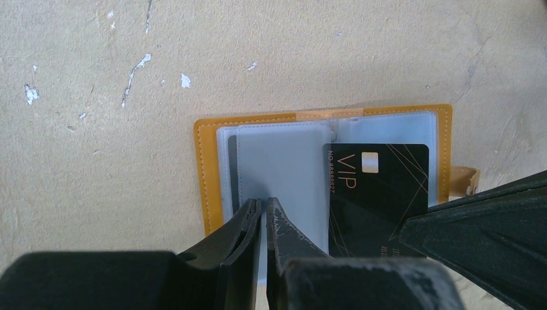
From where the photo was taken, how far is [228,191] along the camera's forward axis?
16.0 centimetres

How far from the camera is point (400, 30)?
171mm

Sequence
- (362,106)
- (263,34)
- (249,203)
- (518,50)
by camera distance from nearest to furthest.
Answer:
(249,203), (263,34), (362,106), (518,50)

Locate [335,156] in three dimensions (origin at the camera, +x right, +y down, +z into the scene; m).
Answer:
(0.032, -0.001, 0.155)

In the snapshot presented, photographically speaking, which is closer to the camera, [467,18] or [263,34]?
[263,34]

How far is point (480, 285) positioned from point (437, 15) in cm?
15.7

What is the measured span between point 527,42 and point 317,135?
0.569ft

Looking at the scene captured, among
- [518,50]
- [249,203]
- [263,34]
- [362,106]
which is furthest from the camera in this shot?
[518,50]

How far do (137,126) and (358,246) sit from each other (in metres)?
0.136

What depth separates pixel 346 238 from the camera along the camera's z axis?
159mm

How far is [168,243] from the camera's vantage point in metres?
0.158

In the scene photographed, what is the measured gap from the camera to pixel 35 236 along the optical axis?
0.141m

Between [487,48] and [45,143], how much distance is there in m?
0.273

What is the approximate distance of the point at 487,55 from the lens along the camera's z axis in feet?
0.621

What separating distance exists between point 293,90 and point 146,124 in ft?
0.271

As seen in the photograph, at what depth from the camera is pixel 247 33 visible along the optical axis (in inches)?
5.90

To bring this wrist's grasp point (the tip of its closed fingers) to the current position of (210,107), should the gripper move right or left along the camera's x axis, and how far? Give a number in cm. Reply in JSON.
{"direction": "left", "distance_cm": 2.9}

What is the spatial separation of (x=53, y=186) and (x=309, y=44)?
0.511 ft

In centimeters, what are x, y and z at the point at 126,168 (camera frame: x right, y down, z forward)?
(-8.0, 0.6, 14.6)

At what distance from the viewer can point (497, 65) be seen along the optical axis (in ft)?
0.632

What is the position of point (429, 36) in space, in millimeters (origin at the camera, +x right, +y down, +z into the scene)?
(97, -78, 176)

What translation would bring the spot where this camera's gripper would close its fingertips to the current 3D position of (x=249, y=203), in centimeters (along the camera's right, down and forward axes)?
(-0.6, -0.3, -1.8)

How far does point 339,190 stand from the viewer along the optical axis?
15.7 cm

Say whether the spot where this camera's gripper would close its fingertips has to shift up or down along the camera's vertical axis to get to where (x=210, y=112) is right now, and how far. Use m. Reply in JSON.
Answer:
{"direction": "up", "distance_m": 0.050}

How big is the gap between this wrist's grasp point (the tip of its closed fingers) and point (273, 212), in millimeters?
32

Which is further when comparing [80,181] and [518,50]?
[518,50]

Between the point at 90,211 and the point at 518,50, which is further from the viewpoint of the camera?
the point at 518,50
